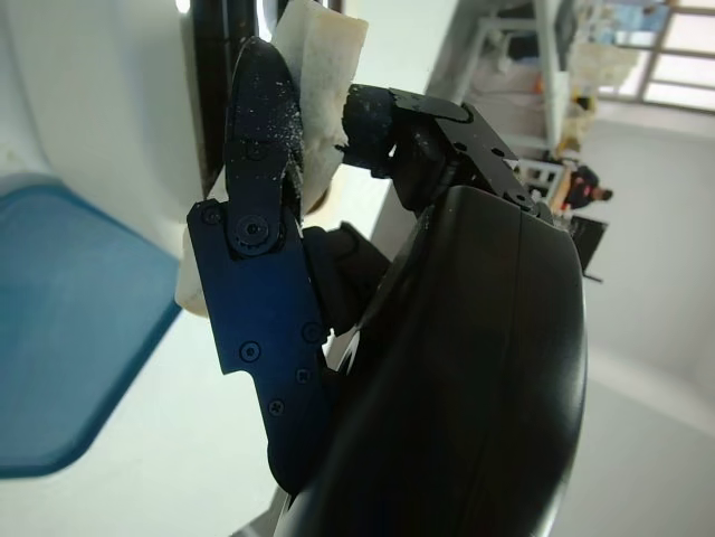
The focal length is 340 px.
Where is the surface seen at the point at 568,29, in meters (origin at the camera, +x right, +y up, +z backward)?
(0.807, 0.845, -1.196)

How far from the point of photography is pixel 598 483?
243.3cm

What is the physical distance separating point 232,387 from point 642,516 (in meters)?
3.331

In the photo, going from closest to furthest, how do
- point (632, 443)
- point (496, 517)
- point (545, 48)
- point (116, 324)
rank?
point (496, 517) < point (116, 324) < point (545, 48) < point (632, 443)

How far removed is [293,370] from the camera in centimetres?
7.2

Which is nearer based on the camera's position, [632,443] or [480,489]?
[480,489]

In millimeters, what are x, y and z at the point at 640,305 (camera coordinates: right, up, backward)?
(2384, -350, -2678)

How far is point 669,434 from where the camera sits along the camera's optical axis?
234.3 cm

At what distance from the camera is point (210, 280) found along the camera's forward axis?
0.074 metres

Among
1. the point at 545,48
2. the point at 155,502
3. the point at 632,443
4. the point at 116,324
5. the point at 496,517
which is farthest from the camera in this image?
the point at 632,443

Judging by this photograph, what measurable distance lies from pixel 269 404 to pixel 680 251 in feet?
12.014

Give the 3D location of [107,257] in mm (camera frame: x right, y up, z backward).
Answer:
(-212, 4, -298)

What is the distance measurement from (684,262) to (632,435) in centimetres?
139.5

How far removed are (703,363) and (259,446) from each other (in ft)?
11.106

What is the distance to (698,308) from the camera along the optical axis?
2482 mm

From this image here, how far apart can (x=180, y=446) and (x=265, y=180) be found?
499 millimetres

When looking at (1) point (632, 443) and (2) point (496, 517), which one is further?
(1) point (632, 443)

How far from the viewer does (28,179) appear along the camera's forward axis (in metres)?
0.240

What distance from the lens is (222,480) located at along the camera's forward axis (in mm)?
548

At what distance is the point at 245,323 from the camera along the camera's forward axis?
2.87 inches

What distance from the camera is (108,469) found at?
14.74 inches

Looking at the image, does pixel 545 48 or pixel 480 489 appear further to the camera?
pixel 545 48

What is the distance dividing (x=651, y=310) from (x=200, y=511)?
3.404 meters
